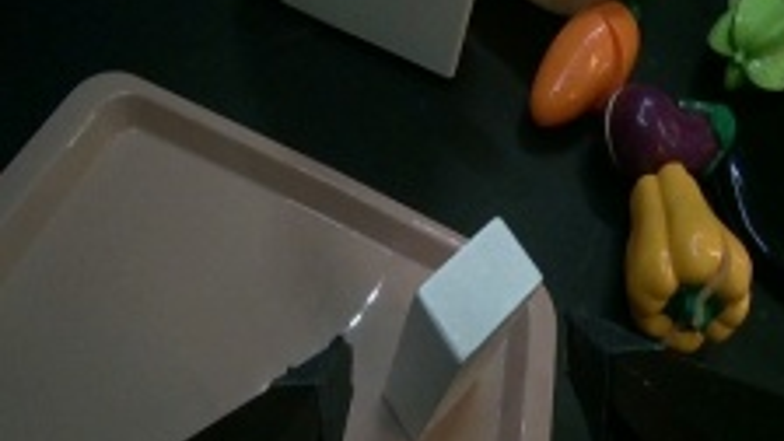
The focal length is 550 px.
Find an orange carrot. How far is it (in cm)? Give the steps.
Location: (582, 61)
Opposite edges: (538, 124), (629, 10)
Span in pixels = √((629 - 538)² + (124 - 10)²) = 146 px
True span ≈ 7.1 cm
Depth = focal length × true span / span in pixels = 550 × 7.1 / 146 = 26.7 cm
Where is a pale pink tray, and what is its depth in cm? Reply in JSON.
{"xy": [211, 341], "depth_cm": 21.6}
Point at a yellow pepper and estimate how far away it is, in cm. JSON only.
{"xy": [684, 250], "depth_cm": 22.4}
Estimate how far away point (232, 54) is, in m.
0.269
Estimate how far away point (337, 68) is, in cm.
27.9
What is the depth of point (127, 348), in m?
0.209
